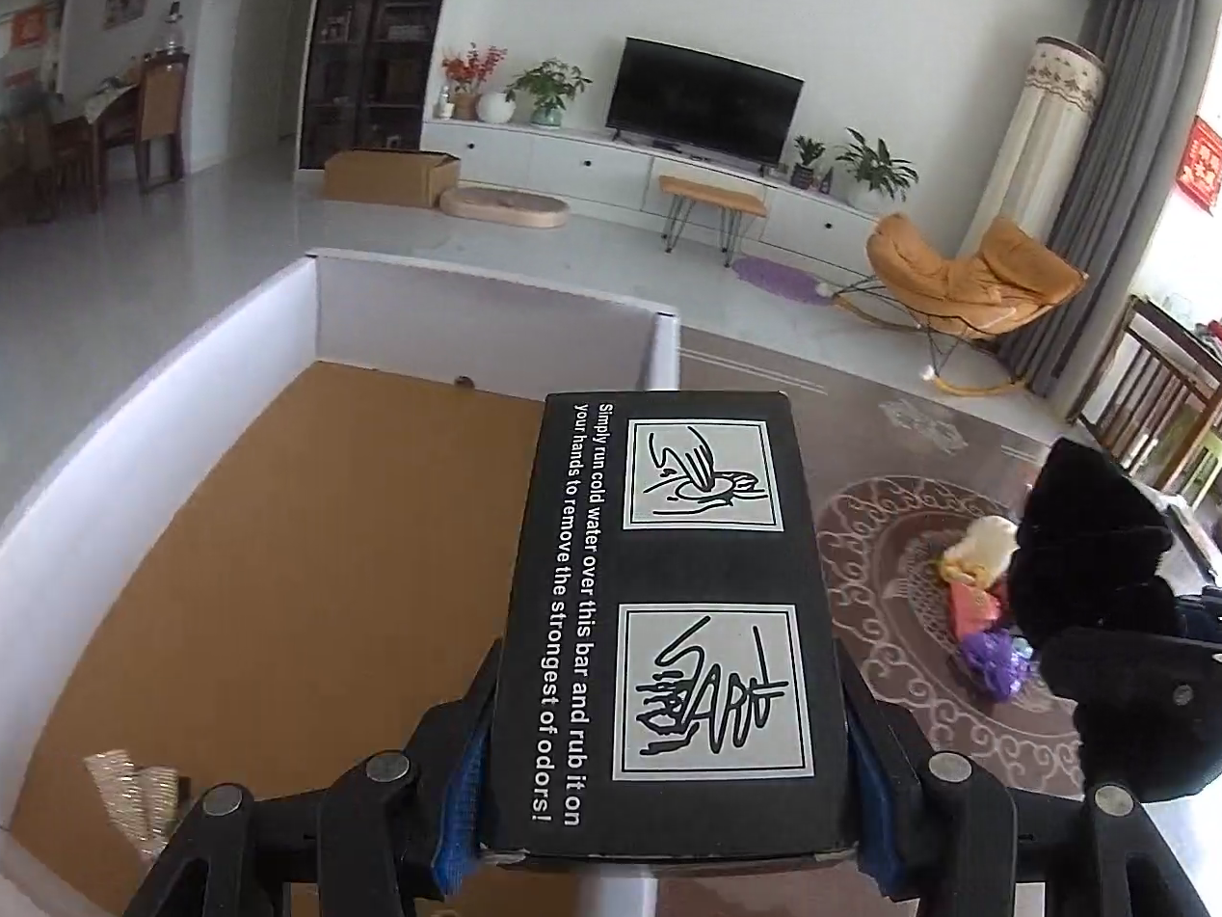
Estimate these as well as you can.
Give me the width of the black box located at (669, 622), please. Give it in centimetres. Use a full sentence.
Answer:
From the image, the width of the black box located at (669, 622) is estimated at 6.3 centimetres.
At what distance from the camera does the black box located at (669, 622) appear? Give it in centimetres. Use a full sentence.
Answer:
In this image, the depth of the black box located at (669, 622) is roughly 11.0 centimetres.
